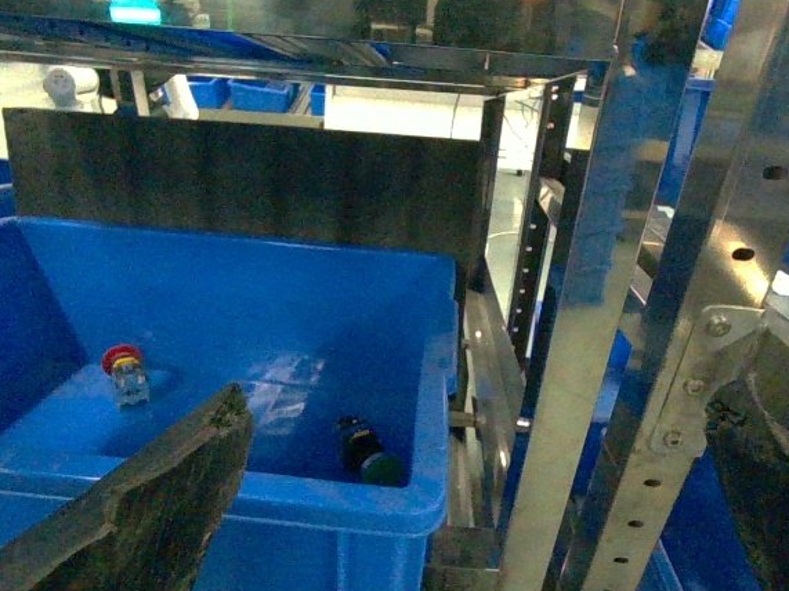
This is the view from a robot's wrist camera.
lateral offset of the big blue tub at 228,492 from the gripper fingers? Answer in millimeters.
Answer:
left 42 millimeters
